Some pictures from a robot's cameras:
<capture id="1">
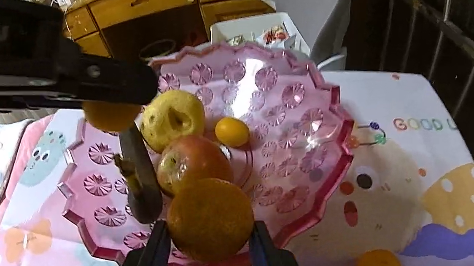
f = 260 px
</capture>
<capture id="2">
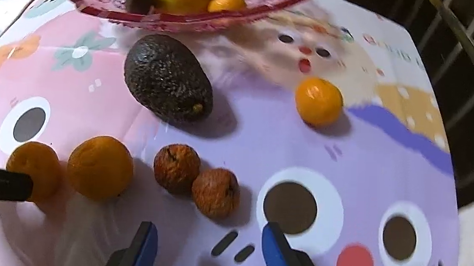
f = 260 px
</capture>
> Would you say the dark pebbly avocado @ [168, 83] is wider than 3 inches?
No
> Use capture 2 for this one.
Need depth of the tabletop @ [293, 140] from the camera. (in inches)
7.8 inches
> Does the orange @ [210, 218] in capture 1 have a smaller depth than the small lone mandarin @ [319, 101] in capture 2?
Yes
